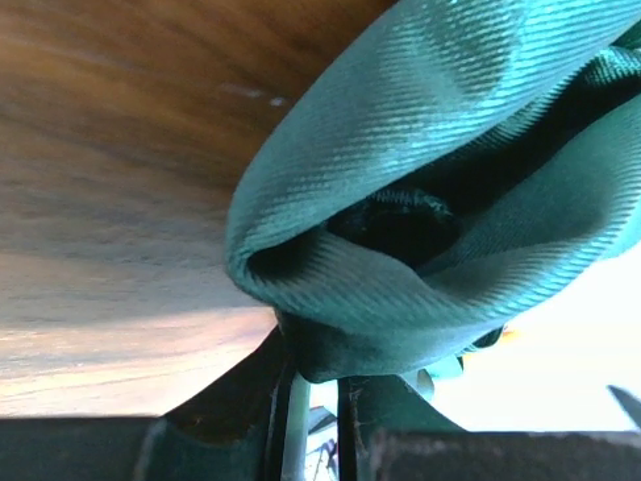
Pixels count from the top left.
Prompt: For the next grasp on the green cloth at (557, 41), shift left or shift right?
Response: right

